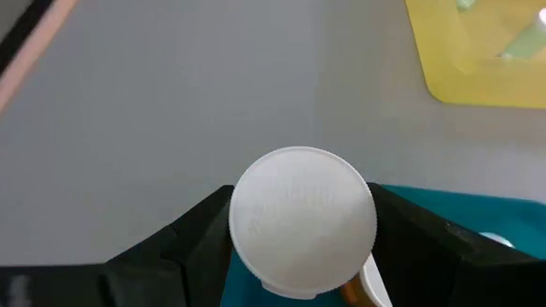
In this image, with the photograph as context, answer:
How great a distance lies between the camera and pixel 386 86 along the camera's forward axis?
0.275 metres

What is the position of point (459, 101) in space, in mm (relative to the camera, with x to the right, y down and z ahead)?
(168, -47, 271)

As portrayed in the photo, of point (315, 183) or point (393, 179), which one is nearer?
point (315, 183)

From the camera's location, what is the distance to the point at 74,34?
277mm

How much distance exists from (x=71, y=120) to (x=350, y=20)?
27.2cm

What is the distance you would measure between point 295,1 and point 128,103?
0.644 ft

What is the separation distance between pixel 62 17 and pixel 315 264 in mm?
331

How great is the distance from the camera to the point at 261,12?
304 mm

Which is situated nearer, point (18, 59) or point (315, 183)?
point (315, 183)

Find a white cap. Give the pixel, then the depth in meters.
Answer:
(303, 219), 0.093 meters

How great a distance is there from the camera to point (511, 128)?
26.5 cm

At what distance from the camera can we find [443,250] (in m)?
0.062

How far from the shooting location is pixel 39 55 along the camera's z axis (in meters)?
0.264

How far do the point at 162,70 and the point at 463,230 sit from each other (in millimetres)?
257

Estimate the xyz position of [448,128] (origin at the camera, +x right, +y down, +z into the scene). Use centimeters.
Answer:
(15.2, -2.2, 26.0)

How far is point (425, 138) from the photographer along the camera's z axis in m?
0.254

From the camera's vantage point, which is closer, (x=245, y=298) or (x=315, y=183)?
(x=315, y=183)

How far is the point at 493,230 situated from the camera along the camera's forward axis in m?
0.178
